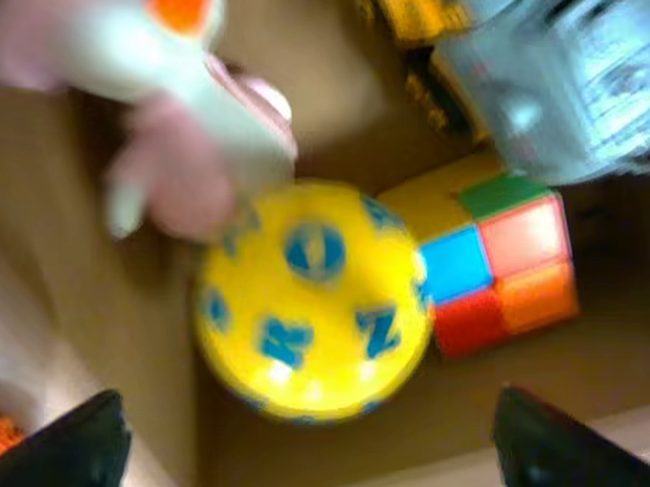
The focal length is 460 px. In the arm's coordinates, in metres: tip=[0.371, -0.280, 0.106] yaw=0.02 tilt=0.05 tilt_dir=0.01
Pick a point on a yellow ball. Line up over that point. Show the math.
Yellow ball: at (312, 318)
Spot straight below the gripper: (306, 296)
Error right in the picture: about 0.001 m
Error up in the picture: about -0.006 m
Picture right, in the arm's axes = (cos(yaw), sin(yaw)) = (cos(0.02), sin(0.02)) = (1.000, 0.020)
Picture up, in the arm's axes = (-sin(yaw), cos(yaw)) = (-0.020, 1.000)
Move = error right * picture right + error up * picture up = 0.001 * (1.000, 0.020) + (-0.006) * (-0.020, 1.000) = (0.001, -0.006) m
Goal = tip + move = (0.371, -0.280) + (0.001, -0.006) = (0.372, -0.286) m
Distance to move = sqrt(0.001^2 + (-0.006)^2) = 0.006 m
Lined up before the move (within 0.02 m)? 0.006 < 0.02, so yes
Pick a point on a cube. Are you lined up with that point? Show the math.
Cube: at (537, 297)
Spot straight below the gripper: (306, 296)
Error right in the picture: about 0.079 m
Error up in the picture: about -0.010 m
Picture right, in the arm's axes = (cos(yaw), sin(yaw)) = (cos(0.02), sin(0.02)) = (1.000, 0.020)
Picture up, in the arm's axes = (-sin(yaw), cos(yaw)) = (-0.020, 1.000)
Move = error right * picture right + error up * picture up = 0.079 * (1.000, 0.020) + (-0.010) * (-0.020, 1.000) = (0.079, -0.008) m
Goal = tip + move = (0.371, -0.280) + (0.079, -0.008) = (0.450, -0.288) m
Distance to move = sqrt(0.079^2 + (-0.008)^2) = 0.079 m
Lined up (within 0.02 m)? 0.079 >= 0.02, so no
